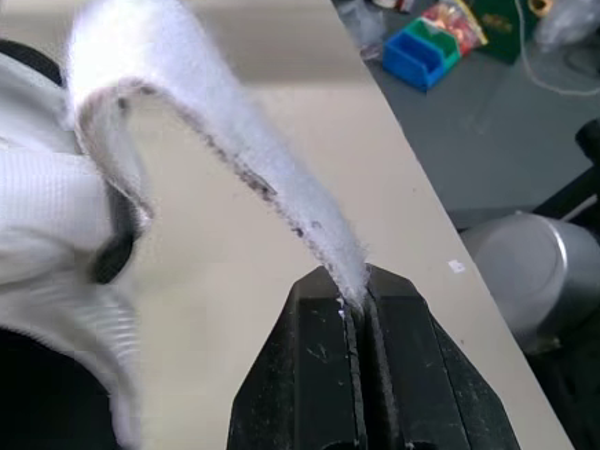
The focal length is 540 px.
Ranking the point at (208, 306) and the point at (515, 247) by distance from the camera, which comes out farther? Reply in plain English.

Farther: the point at (515, 247)

Which is farther from the spot the photo was taken from, the point at (581, 260) or the point at (347, 350)? Reply in plain English.

Looks like the point at (581, 260).

In this picture, how far from the camera is the point at (383, 424)? Reply in plain English.

I'd say 6 centimetres.

